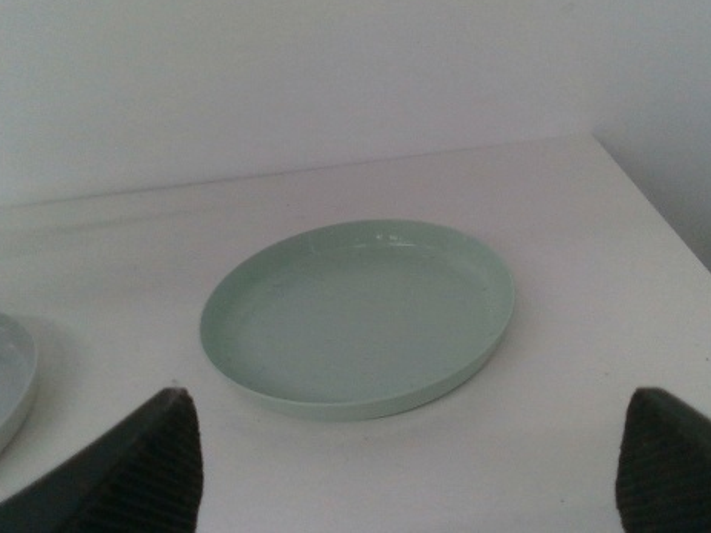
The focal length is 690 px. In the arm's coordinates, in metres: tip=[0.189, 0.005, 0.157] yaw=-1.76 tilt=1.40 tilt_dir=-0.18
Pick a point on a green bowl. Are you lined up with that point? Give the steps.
Green bowl: pixel (360, 318)
Spot straight below the gripper: below the image
Offset right in the image ~ -0.029 m
Offset up in the image ~ 0.262 m
Image right, in the arm's axes = (cos(yaw), sin(yaw)) = (cos(-1.76), sin(-1.76)) = (-0.188, -0.982)
Image up, in the arm's axes = (-sin(yaw), cos(yaw)) = (0.982, -0.188)
Move = offset right * image right + offset up * image up = -0.029 * (-0.188, -0.982) + 0.262 * (0.982, -0.188) = (0.263, -0.021) m
Goal = tip + move = (0.189, 0.005) + (0.263, -0.021) = (0.452, -0.016) m
Length of the move = sqrt(0.263**2 + (-0.021)**2) = 0.264 m
Lined up (within 0.02 m)? 0.264 >= 0.02, so no
